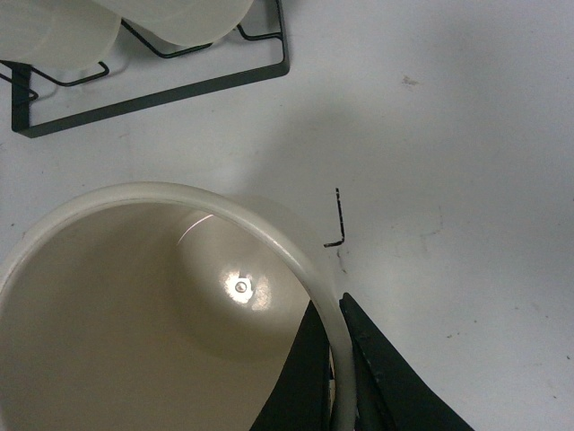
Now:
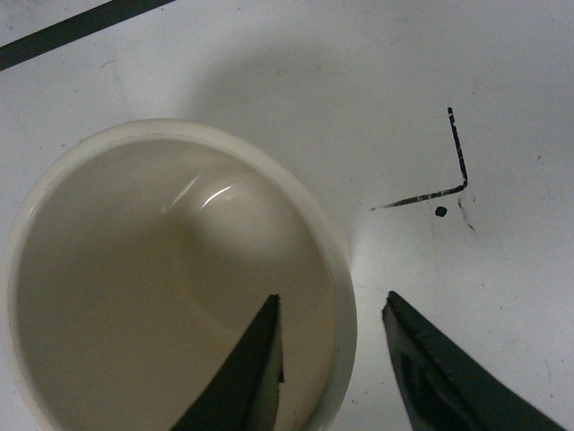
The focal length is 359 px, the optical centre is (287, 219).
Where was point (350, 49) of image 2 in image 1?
[278, 144]
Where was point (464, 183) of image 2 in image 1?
[342, 240]
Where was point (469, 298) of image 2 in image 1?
hidden
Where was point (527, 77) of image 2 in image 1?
[387, 174]
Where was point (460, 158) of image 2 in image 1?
[341, 222]
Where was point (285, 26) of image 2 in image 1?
[240, 125]
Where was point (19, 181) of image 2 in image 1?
[49, 207]
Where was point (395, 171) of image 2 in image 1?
[298, 227]
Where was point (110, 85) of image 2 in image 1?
[123, 149]
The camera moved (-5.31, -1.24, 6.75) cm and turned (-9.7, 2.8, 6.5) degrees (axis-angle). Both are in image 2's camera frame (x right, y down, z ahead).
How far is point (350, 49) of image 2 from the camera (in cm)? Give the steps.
In image 1: (278, 144)
Lens distortion: small
With the camera's turn undone = (278, 144) rotated by (9.7, -2.8, -6.5) degrees = (247, 80)
Disparity in x = 247 - 350 = -103 px
Pixels from centre = 247 - 287 = -40 px
Depth = (focal length * move right - pixels from centre * move ahead) / disparity = (359 * (-5.31) - (-40) * 6.75) / (-103) = (-1906.29 - (-270)) / (-103) = -1636.29 / (-103) = 15.9 cm
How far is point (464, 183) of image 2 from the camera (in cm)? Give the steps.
In image 1: (342, 240)
Lens distortion: small
With the camera's turn undone = (342, 240) rotated by (9.7, -2.8, -6.5) degrees = (323, 174)
Disparity in x = 323 - 464 = -141 px
Pixels from centre = 323 - 287 = 36 px
Depth = (focal length * move right - pixels from centre * move ahead) / disparity = (359 * (-5.31) - 36 * 6.75) / (-141) = (-1906.29 - 243) / (-141) = -2149.29 / (-141) = 15.2 cm
